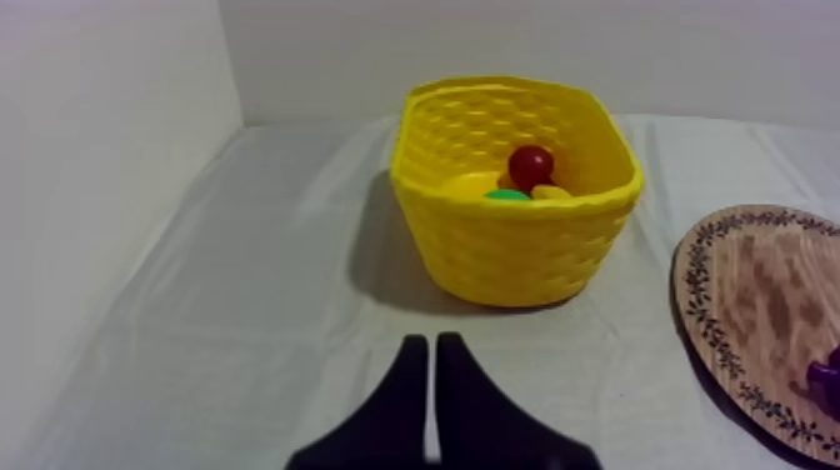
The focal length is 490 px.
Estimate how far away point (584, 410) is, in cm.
29.4
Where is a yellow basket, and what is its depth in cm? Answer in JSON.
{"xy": [511, 251], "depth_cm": 31.7}
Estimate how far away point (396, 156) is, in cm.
35.9
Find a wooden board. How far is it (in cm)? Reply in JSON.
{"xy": [756, 260], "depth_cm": 37.1}
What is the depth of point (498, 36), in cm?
60.6
